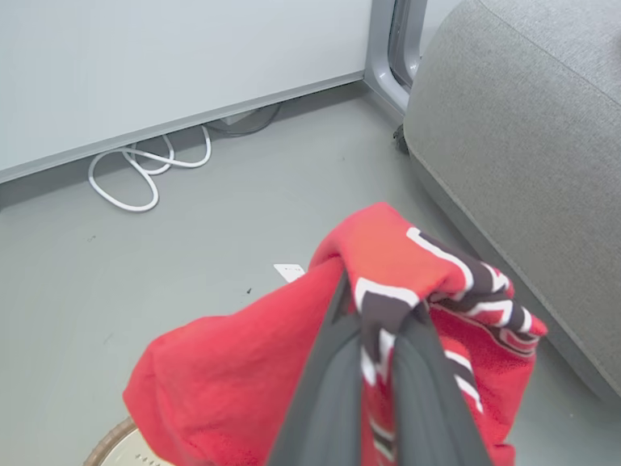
Input: Find out if the point at (x=10, y=199) is farther than 150 centimetres from the camera
Return a boolean.
Output: False
Input: Please report the distance between the lens and the point at (x=480, y=32). [centimeters]
Output: The estimated depth of the point at (x=480, y=32) from the camera is 40.5 centimetres.
Input: Depth comparison between the point at (x=287, y=161) and the point at (x=616, y=165): which is farther?
Output: Comparing the point at (x=616, y=165) and the point at (x=287, y=161), the more distant object is the point at (x=287, y=161).
Input: At what distance from the camera does the point at (x=120, y=144) appear? [centimeters]
Output: Looking through the camera, the point at (x=120, y=144) is about 65.9 centimetres away.
Input: What depth would a depth sensor at the camera report for the point at (x=210, y=3)? [centimeters]
Output: Relative to the camera, the point at (x=210, y=3) sits at a depth of 55.8 centimetres.
Input: Quick one: depth of the point at (x=99, y=293)? [centimeters]
Output: The estimated depth of the point at (x=99, y=293) from the camera is 58.1 centimetres.
Input: how far between the point at (x=120, y=144) and the point at (x=616, y=165)
[centimeters]
Output: Measured point to point, the point at (x=120, y=144) and the point at (x=616, y=165) are 66.1 centimetres apart.
